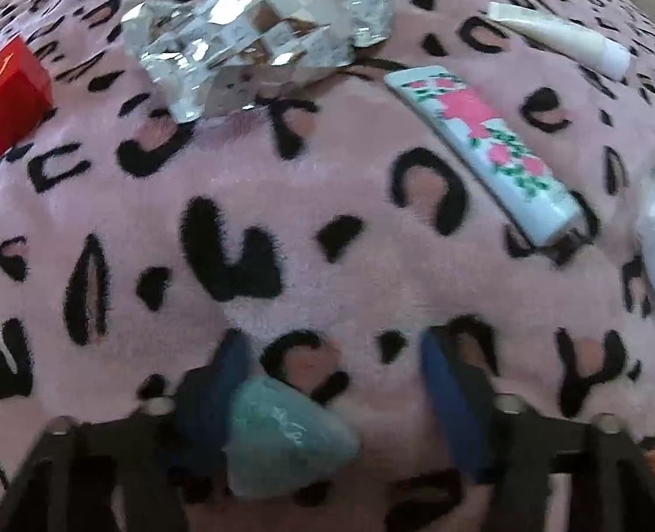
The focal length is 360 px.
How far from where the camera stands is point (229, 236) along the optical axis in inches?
4.37

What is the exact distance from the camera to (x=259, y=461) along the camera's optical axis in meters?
0.089

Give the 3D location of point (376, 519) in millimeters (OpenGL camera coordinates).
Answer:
(15, -81, -93)

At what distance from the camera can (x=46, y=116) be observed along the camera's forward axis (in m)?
0.136

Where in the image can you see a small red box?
(6, 96)

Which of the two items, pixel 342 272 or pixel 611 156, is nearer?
pixel 342 272

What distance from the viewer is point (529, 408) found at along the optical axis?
0.072 metres

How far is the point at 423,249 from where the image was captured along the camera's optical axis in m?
0.114

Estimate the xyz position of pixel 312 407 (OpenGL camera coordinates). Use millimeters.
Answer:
(-4, -40, -97)

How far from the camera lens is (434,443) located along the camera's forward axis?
9.9cm

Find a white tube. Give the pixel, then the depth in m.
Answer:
[562,40], 0.160 m

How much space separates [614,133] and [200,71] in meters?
0.206

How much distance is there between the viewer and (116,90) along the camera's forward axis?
5.45 inches

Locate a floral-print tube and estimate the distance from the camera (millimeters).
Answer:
[486, 154], 123 millimeters

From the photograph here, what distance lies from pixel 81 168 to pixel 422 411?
157mm

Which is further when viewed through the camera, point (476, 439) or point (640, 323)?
point (640, 323)

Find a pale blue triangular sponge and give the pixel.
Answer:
(287, 441)

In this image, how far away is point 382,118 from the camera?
0.439 ft

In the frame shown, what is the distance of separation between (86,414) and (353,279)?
0.335 feet

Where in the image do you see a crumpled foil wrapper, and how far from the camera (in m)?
[258, 43], 0.117 m

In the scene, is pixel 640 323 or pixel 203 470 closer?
pixel 203 470

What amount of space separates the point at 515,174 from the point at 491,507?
11.0 centimetres
